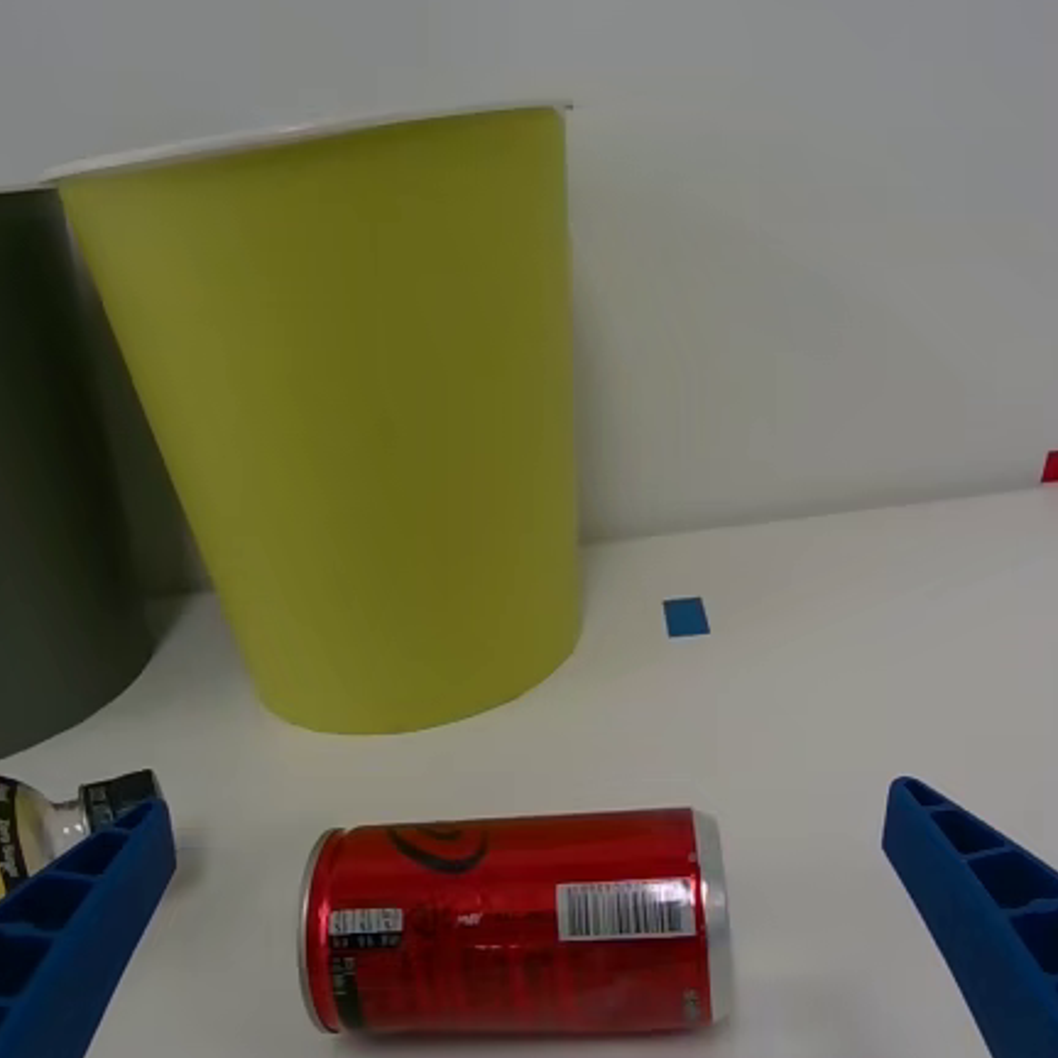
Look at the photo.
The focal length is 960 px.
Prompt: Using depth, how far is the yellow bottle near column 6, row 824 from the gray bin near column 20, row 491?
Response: Around 0.168 m, point to point.

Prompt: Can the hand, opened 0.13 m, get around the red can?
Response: yes

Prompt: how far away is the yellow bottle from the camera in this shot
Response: 0.279 m or so.

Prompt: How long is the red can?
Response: 0.104 m end to end.

